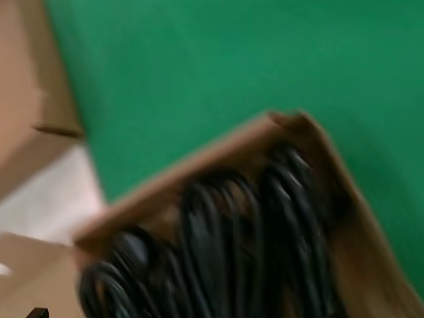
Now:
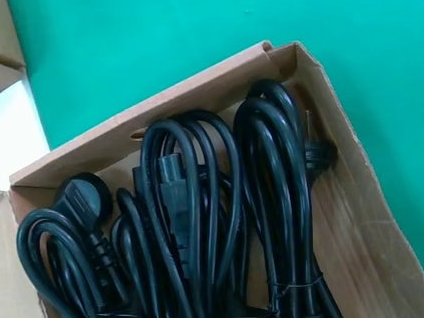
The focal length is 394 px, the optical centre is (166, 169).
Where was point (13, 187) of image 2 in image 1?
[75, 243]
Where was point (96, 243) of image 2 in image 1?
[144, 290]
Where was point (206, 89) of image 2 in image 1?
[227, 154]
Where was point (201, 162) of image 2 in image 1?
[230, 216]
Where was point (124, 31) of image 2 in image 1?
[162, 99]
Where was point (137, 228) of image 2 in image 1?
[178, 278]
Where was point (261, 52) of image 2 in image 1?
[269, 122]
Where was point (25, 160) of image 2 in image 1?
[86, 214]
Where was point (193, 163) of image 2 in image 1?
[218, 221]
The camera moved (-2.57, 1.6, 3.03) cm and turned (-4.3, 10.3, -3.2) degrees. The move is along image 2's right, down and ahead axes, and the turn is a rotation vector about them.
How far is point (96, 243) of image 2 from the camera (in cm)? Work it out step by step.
Match in image 1: (144, 290)
Lens distortion: small
Corrected for the turn = (144, 290) rotated by (4.3, -10.3, 3.2) degrees = (67, 258)
Disparity in x = 67 - 96 = -29 px
Pixels from centre = 67 - 166 = -99 px
Depth = (focal length * move right - pixels from centre * move ahead) / disparity = (394 * (-2.57) - (-99) * 3.03) / (-29) = (-1012.58 - (-299.97)) / (-29) = -712.61 / (-29) = 24.6 cm
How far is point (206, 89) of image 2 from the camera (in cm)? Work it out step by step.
Match in image 1: (227, 154)
Lens distortion: small
Corrected for the turn = (227, 154) rotated by (4.3, -10.3, 3.2) degrees = (157, 126)
Disparity in x = 157 - 206 = -49 px
Pixels from centre = 157 - 166 = -9 px
Depth = (focal length * move right - pixels from centre * move ahead) / disparity = (394 * (-2.57) - (-9) * 3.03) / (-49) = (-1012.58 - (-27.27)) / (-49) = -985.31 / (-49) = 20.1 cm
